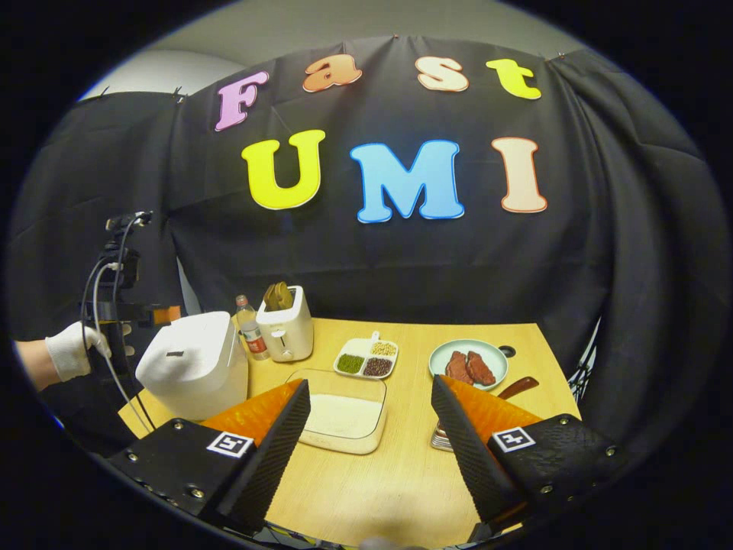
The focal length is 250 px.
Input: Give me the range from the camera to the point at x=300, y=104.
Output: Approx. 65.4 centimetres
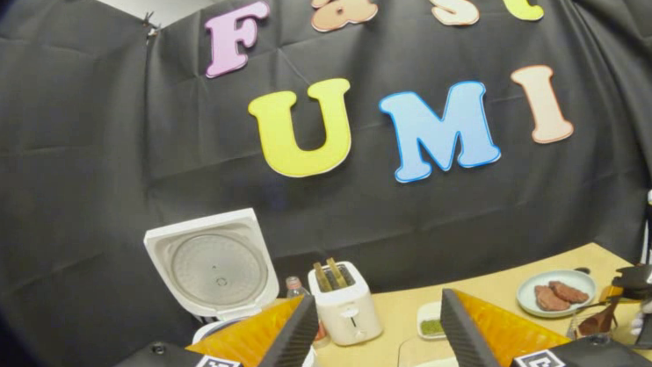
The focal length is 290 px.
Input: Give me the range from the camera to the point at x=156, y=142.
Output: Approx. 106.1 centimetres
